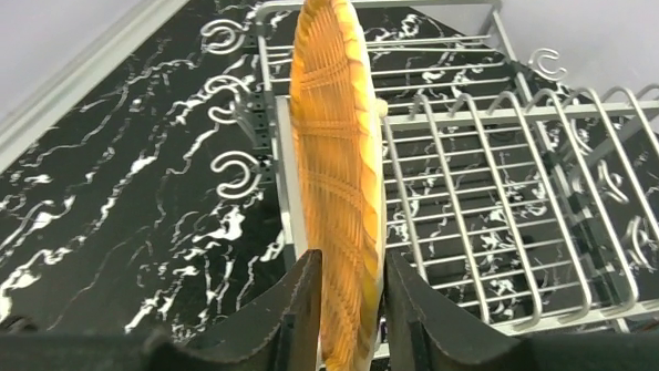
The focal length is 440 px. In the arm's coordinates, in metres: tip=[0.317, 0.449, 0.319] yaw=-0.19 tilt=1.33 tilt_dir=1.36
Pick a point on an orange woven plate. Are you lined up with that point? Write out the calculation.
Orange woven plate: at (336, 111)
Where the gripper would land if lowered vertically: (351, 261)
Error right in the picture ≈ -0.006 m
Error up in the picture ≈ 0.080 m
Picture right, in the arm's axes = (cos(yaw), sin(yaw)) = (cos(-0.19), sin(-0.19)) = (0.982, -0.189)
Picture up, in the arm's axes = (-sin(yaw), cos(yaw)) = (0.189, 0.982)
Move = error right * picture right + error up * picture up = -0.006 * (0.982, -0.189) + 0.080 * (0.189, 0.982) = (0.009, 0.080) m
Target = tip + move = (0.317, 0.449) + (0.009, 0.080) = (0.326, 0.529) m
Length of the move = sqrt(0.009^2 + 0.080^2) = 0.081 m
Lined up (within 0.02 m)? 0.081 >= 0.02, so no
